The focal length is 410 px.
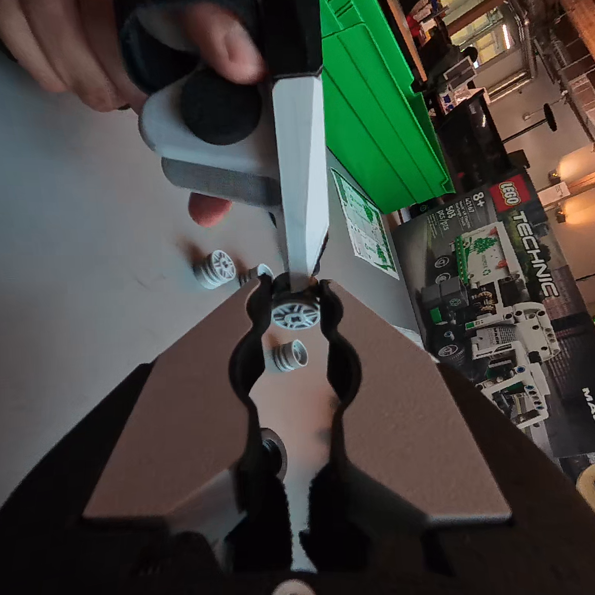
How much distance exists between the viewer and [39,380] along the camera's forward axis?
13.7 centimetres

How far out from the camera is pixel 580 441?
437 mm

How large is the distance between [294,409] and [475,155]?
170.3 centimetres

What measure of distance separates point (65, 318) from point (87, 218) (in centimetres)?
4.9

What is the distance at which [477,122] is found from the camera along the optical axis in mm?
1676

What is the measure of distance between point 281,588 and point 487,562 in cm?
2.9

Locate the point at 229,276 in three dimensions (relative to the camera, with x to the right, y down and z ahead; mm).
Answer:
(-37, -10, 225)

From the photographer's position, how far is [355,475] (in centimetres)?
6.8

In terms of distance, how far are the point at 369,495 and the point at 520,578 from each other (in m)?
0.023

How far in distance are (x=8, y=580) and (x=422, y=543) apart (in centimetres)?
5.9

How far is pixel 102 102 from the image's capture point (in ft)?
0.565

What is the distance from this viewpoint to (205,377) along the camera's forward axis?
8.9 cm

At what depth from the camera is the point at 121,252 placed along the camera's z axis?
0.614ft

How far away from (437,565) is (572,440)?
0.491 metres

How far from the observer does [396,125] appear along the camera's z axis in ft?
1.557

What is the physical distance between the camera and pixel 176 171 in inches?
6.46

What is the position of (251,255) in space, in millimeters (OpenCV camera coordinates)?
(-31, -27, 278)

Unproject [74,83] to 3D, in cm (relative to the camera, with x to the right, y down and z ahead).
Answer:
(-8.6, -8.2, 16.5)
